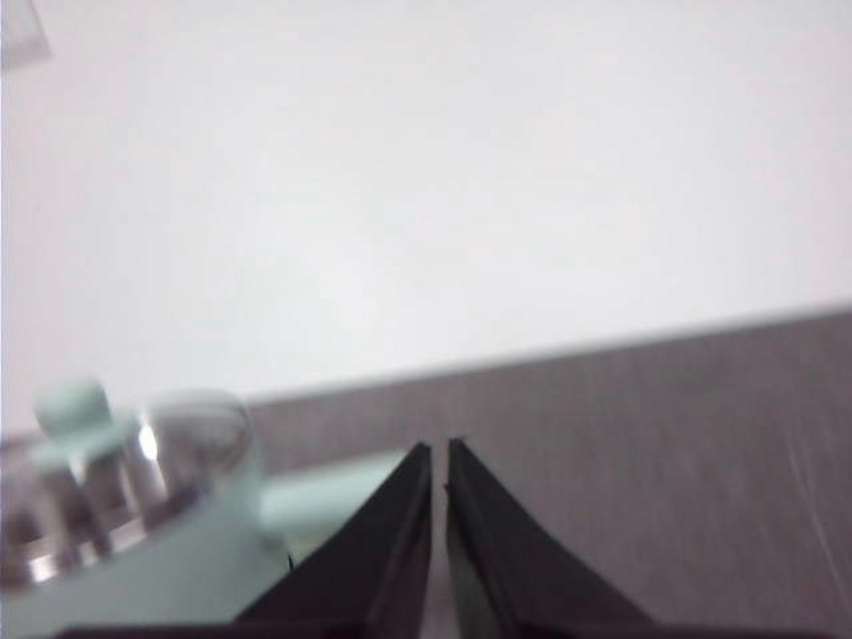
the lid ahead of fingertips along the tool axis = 138 mm
wrist cam up-down from the gripper's centerline to the lid = 109 mm down
sideways offset of the lid from fingertips = 168 mm to the left
